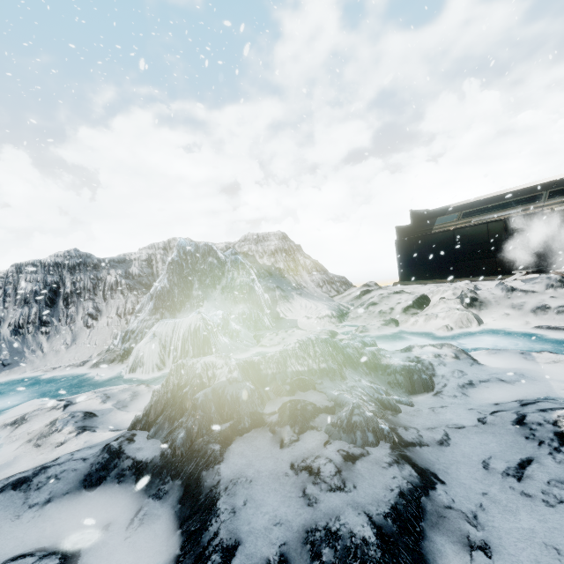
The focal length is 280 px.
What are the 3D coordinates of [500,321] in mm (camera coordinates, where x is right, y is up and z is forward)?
(6910, -1237, 8898)

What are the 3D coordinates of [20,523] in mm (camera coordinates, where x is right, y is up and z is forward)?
(-2852, -2631, 3078)

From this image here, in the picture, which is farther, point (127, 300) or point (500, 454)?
point (127, 300)

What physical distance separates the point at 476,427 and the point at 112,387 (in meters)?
8.07

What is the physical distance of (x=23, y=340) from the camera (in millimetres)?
11781

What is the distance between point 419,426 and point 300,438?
168cm

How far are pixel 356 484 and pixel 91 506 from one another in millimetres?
3043

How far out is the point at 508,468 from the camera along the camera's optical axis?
285 cm

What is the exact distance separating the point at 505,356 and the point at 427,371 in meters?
2.08

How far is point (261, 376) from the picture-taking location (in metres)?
4.55

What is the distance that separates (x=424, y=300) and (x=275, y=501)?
10.6 m

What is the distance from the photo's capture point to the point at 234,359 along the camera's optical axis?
4.96 meters

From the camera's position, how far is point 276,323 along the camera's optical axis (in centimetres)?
1316

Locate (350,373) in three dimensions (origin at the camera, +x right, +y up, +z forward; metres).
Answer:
(1.20, -1.61, 4.96)

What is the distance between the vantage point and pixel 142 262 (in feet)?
57.2

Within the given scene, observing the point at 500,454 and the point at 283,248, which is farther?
the point at 283,248

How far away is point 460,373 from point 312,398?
10.4 feet

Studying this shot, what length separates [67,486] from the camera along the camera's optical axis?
11.4 feet

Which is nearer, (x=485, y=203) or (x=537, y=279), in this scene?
(x=537, y=279)

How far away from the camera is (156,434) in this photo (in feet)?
13.7

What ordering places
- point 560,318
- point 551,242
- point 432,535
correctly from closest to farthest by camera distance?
point 432,535
point 560,318
point 551,242

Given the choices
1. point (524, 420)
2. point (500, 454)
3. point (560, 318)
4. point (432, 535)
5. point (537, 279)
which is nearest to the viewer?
point (432, 535)

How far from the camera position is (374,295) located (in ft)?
44.5
